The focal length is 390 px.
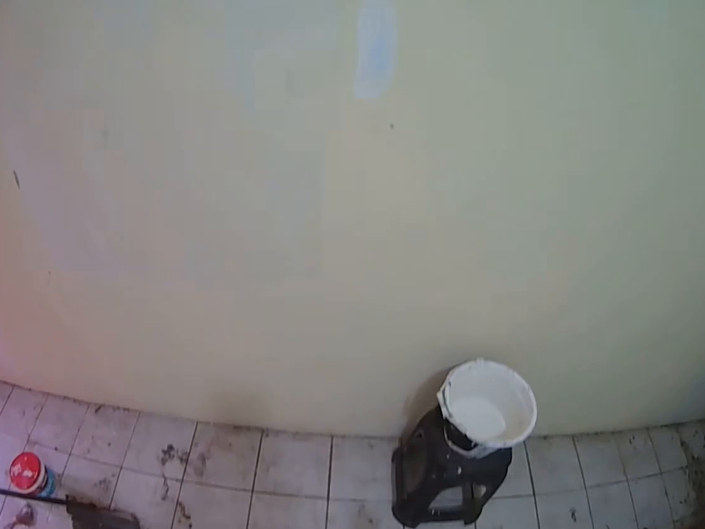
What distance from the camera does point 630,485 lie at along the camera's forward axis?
4.239 feet

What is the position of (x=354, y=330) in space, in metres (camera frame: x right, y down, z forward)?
(0.008, 0.207, 1.198)

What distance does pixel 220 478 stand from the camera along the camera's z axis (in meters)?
1.346

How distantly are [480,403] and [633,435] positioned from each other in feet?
4.591

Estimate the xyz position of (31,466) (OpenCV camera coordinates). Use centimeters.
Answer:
(-134.6, 79.1, 102.8)

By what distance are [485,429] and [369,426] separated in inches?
24.84

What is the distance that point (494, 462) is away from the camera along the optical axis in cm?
105.8

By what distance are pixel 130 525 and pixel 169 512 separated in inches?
7.09

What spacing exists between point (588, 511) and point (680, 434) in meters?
0.821

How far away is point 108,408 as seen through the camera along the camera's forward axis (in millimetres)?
1524

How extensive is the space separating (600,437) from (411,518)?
1149mm

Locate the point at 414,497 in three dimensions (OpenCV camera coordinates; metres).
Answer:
(0.234, 0.815, 1.178)

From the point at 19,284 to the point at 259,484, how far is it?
1.259 meters

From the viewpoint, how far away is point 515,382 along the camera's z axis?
3.459 ft

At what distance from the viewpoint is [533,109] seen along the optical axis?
2113mm

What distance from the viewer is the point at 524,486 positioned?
1.377 metres

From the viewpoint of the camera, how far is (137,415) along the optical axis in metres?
1.521

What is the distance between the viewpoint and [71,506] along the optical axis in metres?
1.060
